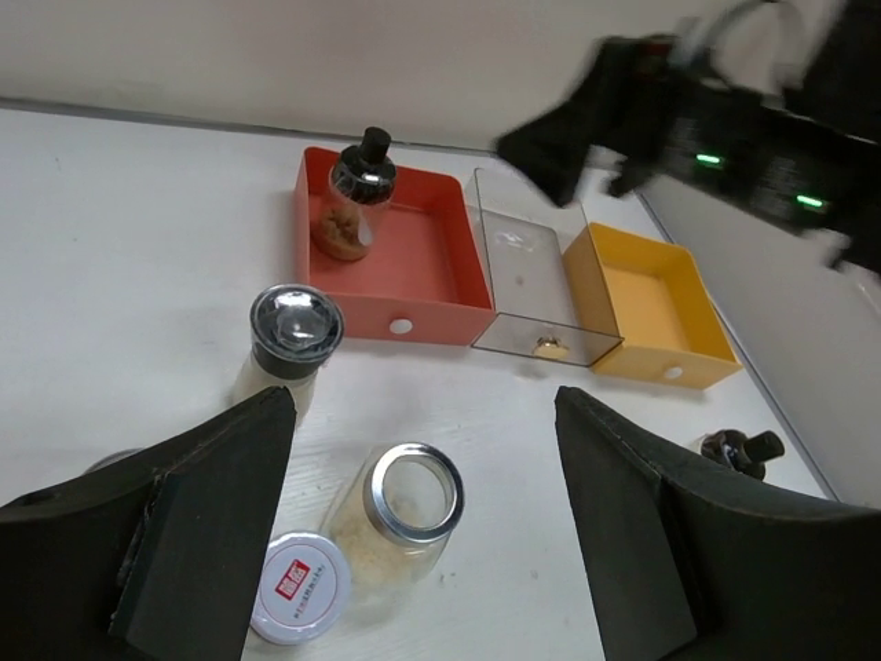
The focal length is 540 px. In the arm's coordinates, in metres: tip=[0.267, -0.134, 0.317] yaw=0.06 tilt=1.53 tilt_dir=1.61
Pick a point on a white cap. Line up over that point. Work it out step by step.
White cap: pixel (304, 592)
Where the gripper would land: (291, 569)
Error right in the image ~ 0.008 m
Error up in the image ~ -0.012 m
Image right, in the arm's axes = (cos(yaw), sin(yaw)) = (cos(0.06), sin(0.06)) = (0.998, 0.060)
Image up, in the arm's axes = (-sin(yaw), cos(yaw)) = (-0.060, 0.998)
Move = error right * image right + error up * image up = 0.008 * (0.998, 0.060) + (-0.012) * (-0.060, 0.998) = (0.009, -0.011) m
Goal = tip + move = (0.267, -0.134) + (0.009, -0.011) = (0.276, -0.145) m
Length of the move = sqrt(0.009**2 + (-0.011)**2) = 0.014 m
Lined up already (within 0.02 m)? 0.014 < 0.02, so yes
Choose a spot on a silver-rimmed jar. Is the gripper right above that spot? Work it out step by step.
Silver-rimmed jar: pixel (393, 519)
Where the gripper would land: (291, 569)
Error right in the image ~ 0.056 m
Error up in the image ~ 0.033 m
Image right, in the arm's axes = (cos(yaw), sin(yaw)) = (cos(0.06), sin(0.06)) = (0.998, 0.060)
Image up, in the arm's axes = (-sin(yaw), cos(yaw)) = (-0.060, 0.998)
Move = error right * image right + error up * image up = 0.056 * (0.998, 0.060) + 0.033 * (-0.060, 0.998) = (0.054, 0.036) m
Goal = tip + move = (0.267, -0.134) + (0.054, 0.036) = (0.321, -0.098) m
Length of the move = sqrt(0.054**2 + 0.036**2) = 0.065 m
Lined up (within 0.02 m)? 0.065 >= 0.02, so no
